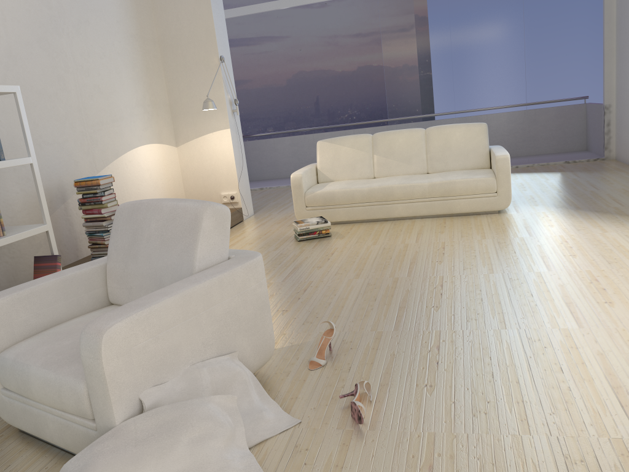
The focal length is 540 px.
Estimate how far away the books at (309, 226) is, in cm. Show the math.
Endpoints: (293, 226), (330, 223)
Physical size ≈ 36.2 cm
Size in the image = √((330 - 293)² + (226 - 223)²) = 37 px
Depth = focal length · physical size / size in the image = 540 · 36.2 / 37 = 528.3 cm
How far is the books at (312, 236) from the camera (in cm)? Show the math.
Endpoints: (295, 237), (331, 235)
Physical size ≈ 34.8 cm
Size in the image = √((331 - 295)² + (237 - 235)²) = 36 px
Depth = focal length · physical size / size in the image = 540 · 34.8 / 36 = 522.0 cm
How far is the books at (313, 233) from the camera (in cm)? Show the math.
Endpoints: (296, 235), (330, 230)
Physical size ≈ 32.7 cm
Size in the image = √((330 - 296)² + (235 - 230)²) = 34 px
Depth = focal length · physical size / size in the image = 540 · 32.7 / 34 = 519.4 cm
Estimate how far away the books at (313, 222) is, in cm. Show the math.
Endpoints: (294, 226), (327, 221)
Physical size ≈ 32.6 cm
Size in the image = √((327 - 294)² + (226 - 221)²) = 33 px
Depth = focal length · physical size / size in the image = 540 · 32.6 / 33 = 533.5 cm
